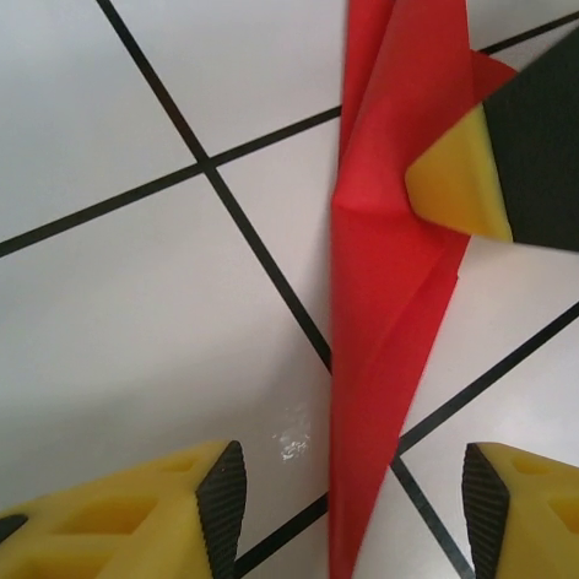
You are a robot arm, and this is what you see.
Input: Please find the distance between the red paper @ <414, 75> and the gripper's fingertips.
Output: about 5.0 inches
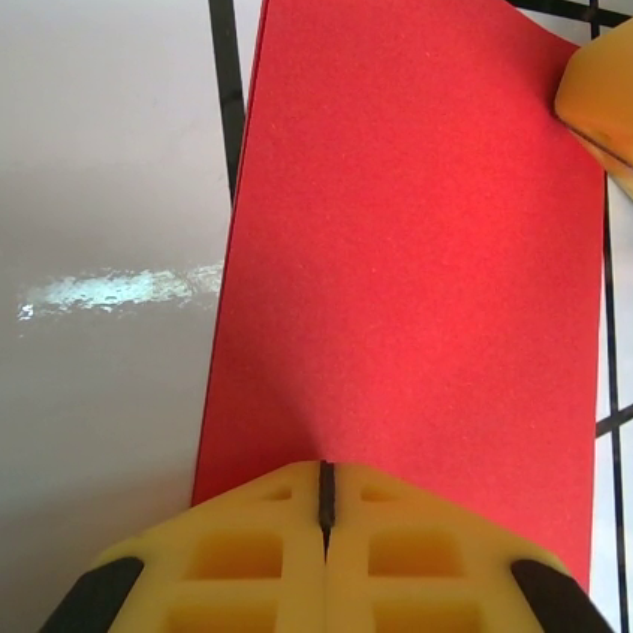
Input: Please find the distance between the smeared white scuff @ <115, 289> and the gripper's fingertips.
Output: about 1.8 inches
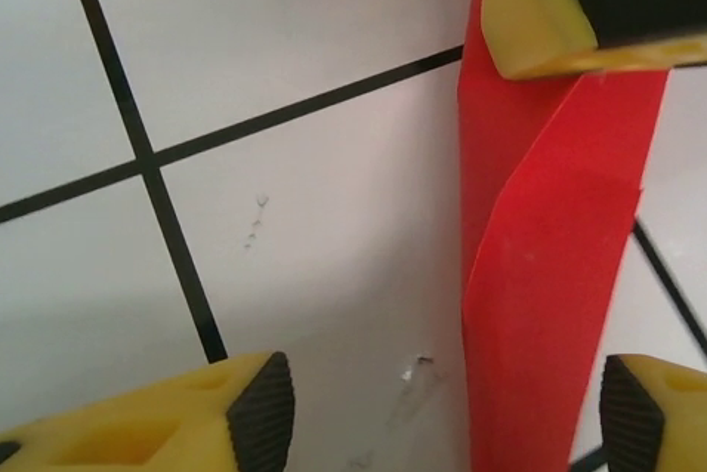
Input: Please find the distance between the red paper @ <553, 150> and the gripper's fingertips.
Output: about 2.7 inches
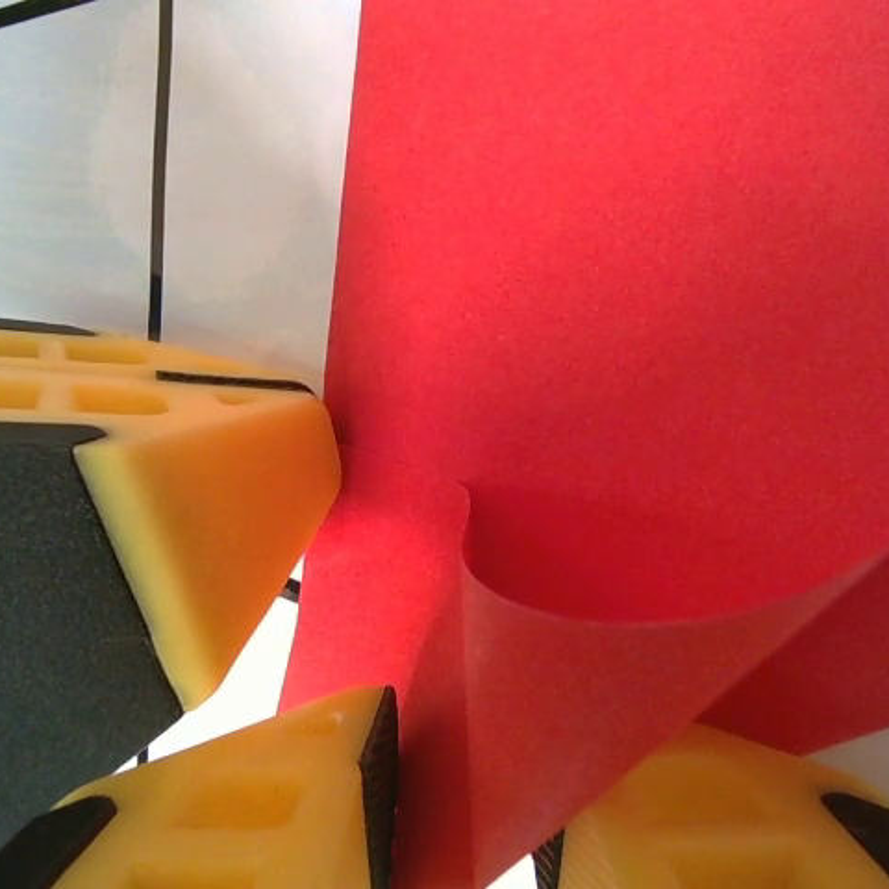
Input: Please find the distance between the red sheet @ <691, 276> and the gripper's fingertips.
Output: about 2.4 inches
